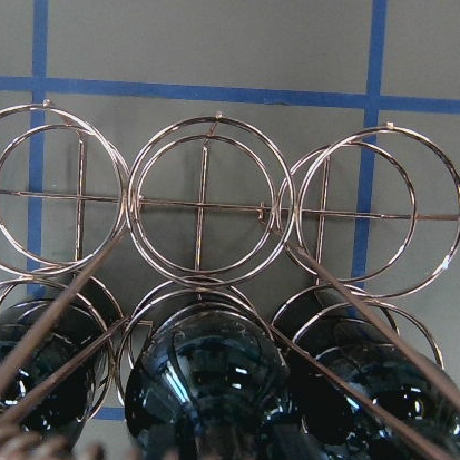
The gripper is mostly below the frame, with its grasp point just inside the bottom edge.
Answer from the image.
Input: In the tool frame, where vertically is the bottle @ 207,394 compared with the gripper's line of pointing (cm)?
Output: 1.4 up
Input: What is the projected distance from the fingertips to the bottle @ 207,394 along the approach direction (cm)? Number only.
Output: 1.7
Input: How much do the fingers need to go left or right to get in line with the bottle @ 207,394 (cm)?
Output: 0.5 left
